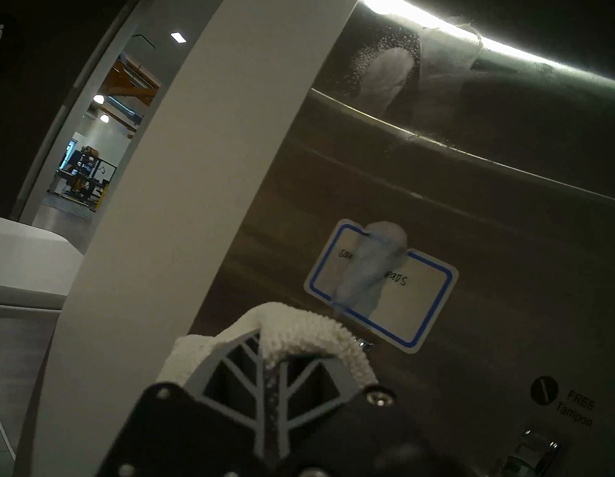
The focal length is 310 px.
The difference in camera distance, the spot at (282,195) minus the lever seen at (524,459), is 106 millimeters.
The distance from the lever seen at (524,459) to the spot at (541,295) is 92 millimeters.
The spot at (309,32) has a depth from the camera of 379 millimeters.
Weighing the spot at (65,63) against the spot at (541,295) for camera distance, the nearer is the spot at (541,295).
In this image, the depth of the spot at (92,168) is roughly 3925 millimeters.
